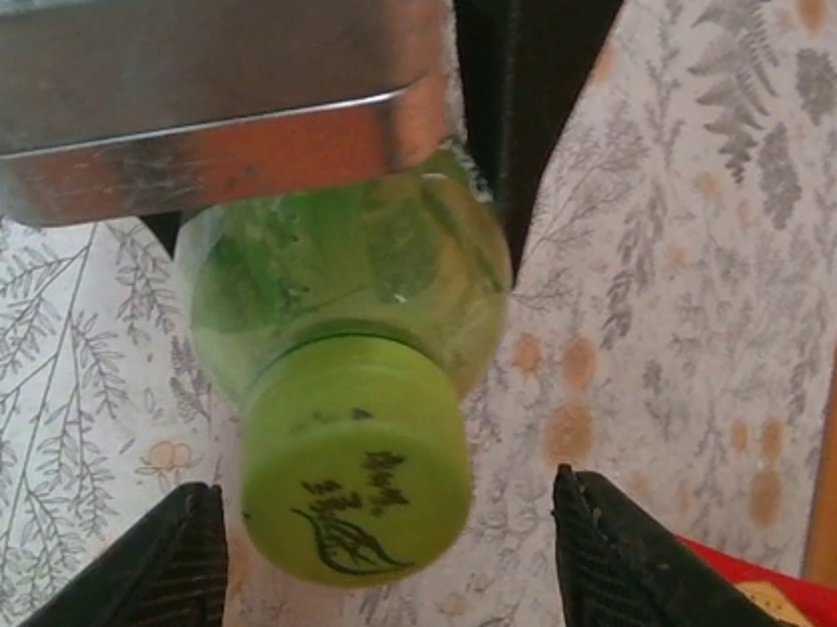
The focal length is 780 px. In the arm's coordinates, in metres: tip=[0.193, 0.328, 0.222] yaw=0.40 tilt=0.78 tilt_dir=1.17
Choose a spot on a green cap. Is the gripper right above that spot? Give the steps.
Green cap: at (348, 470)
Going straight down, the gripper lands at: (390, 513)
Error right in the picture ≈ -0.007 m
Error up in the picture ≈ 0.006 m
Picture right, in the arm's axes = (cos(yaw), sin(yaw)) = (cos(0.40), sin(0.40)) = (0.921, 0.389)
Picture up, in the arm's axes = (-sin(yaw), cos(yaw)) = (-0.389, 0.921)
Move = error right × picture right + error up × picture up = -0.007 × (0.921, 0.389) + 0.006 × (-0.389, 0.921) = (-0.009, 0.003) m
Target = tip + move = (0.193, 0.328) + (-0.009, 0.003) = (0.184, 0.331) m
Distance to move = √((-0.009)² + 0.003²) = 0.009 m
Lined up (within 0.02 m)? 0.009 < 0.02, so yes
